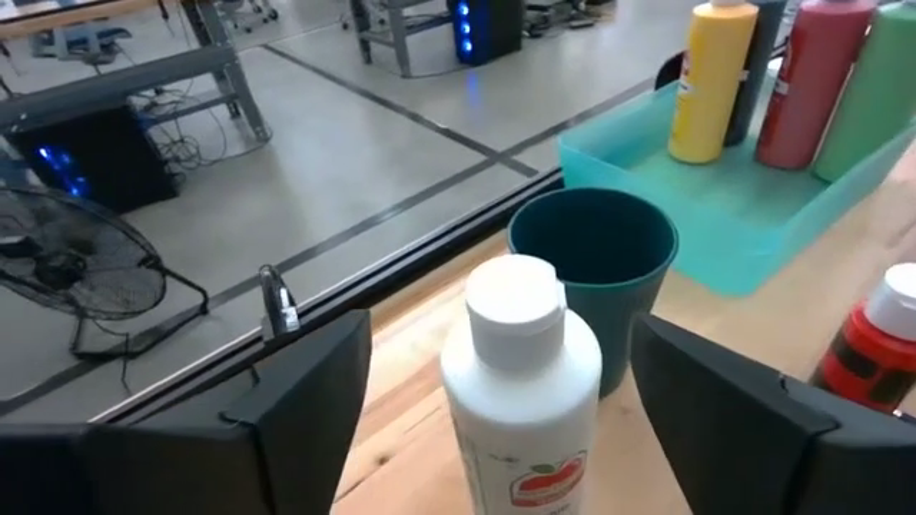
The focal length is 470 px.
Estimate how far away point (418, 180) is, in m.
2.229
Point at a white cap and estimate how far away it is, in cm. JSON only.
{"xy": [517, 308], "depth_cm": 11.8}
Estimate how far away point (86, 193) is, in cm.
220.1
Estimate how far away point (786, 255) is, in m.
0.328
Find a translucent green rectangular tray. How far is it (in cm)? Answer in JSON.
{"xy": [744, 228], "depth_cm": 27.9}
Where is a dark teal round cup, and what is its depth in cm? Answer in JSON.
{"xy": [594, 272], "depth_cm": 27.8}
